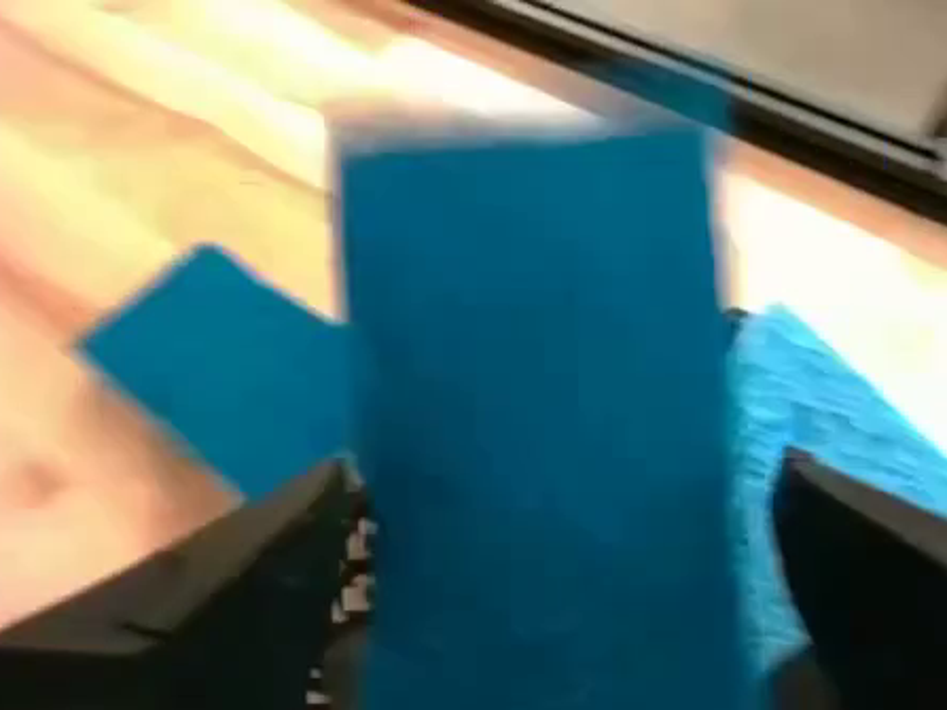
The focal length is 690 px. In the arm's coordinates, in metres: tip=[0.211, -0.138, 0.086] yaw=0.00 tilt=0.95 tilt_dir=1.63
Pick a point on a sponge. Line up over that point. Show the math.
Sponge: pixel (532, 403)
Spot straight below the gripper: (572, 496)
Error right in the picture ≈ -0.005 m
Error up in the picture ≈ 0.007 m
Picture right, in the arm's axes = (cos(yaw), sin(yaw)) = (cos(0.00), sin(0.00)) = (1.000, 0.000)
Picture up, in the arm's axes = (-sin(yaw), cos(yaw)) = (0.000, 1.000)
Move = error right * picture right + error up * picture up = -0.005 * (1.000, 0.000) + 0.007 * (0.000, 1.000) = (-0.005, 0.007) m
Goal = tip + move = (0.211, -0.138) + (-0.005, 0.007) = (0.206, -0.131) m
Distance to move = sqrt((-0.005)^2 + 0.007^2) = 0.009 m
Already lined up (within 0.02 m)? 0.009 < 0.02, so yes
